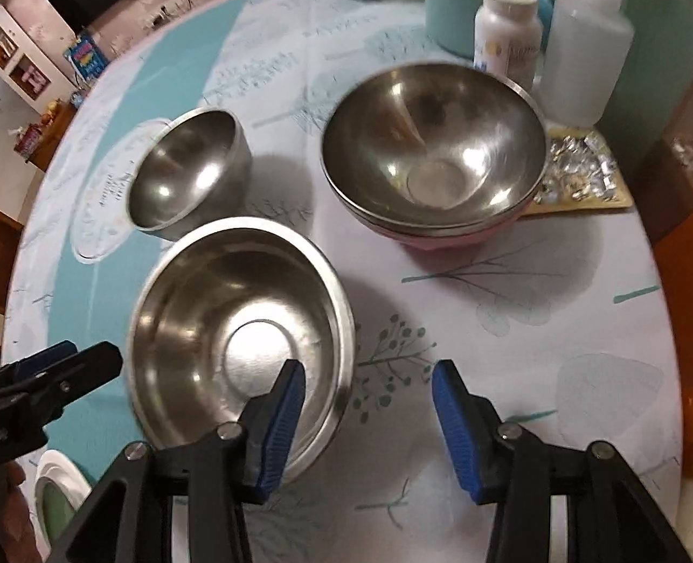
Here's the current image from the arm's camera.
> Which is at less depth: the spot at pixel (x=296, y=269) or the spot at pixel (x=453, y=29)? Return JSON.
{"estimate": "spot at pixel (x=296, y=269)"}
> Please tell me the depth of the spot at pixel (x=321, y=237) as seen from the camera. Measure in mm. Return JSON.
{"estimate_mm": 221}
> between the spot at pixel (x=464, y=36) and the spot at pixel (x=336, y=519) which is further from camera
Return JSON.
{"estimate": "spot at pixel (x=464, y=36)"}
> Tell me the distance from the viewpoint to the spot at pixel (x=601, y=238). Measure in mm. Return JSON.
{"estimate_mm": 171}
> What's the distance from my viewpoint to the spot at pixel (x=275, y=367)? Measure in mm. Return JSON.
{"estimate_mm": 200}
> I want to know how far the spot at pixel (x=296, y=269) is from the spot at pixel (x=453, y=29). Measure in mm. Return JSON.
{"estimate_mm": 262}
